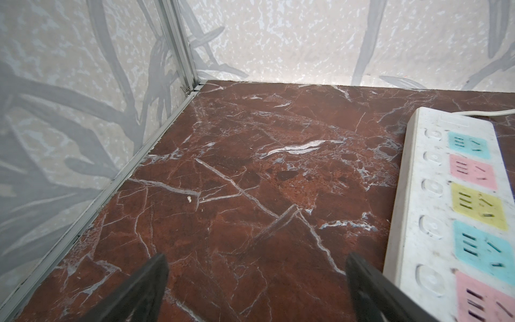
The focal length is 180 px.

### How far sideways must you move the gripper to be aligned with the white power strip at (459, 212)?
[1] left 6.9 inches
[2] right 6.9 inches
2

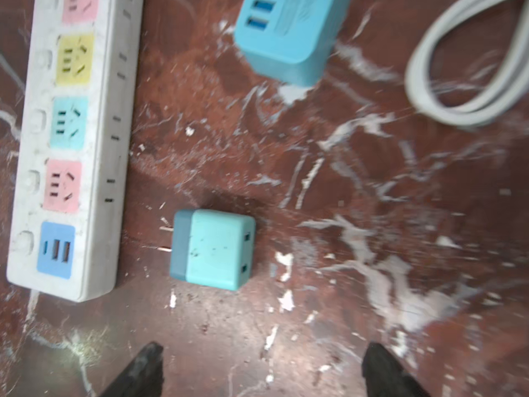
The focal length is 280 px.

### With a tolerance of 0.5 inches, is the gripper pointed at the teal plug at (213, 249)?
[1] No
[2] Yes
1

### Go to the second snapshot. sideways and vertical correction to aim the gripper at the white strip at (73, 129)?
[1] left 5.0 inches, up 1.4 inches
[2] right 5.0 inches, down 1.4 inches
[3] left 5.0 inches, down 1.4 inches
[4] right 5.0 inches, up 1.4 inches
1

